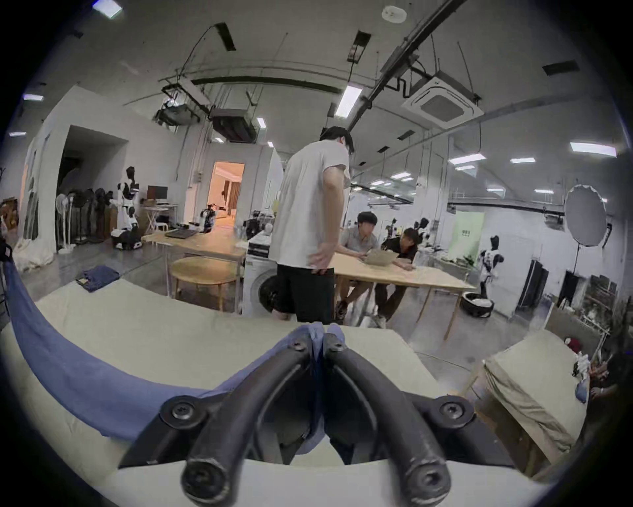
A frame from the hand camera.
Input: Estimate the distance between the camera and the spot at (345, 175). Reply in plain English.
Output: Around 0.82 metres.
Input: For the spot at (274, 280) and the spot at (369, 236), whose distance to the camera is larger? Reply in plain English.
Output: I think the spot at (369, 236).
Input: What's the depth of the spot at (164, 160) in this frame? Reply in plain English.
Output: I'd say 3.90 metres.
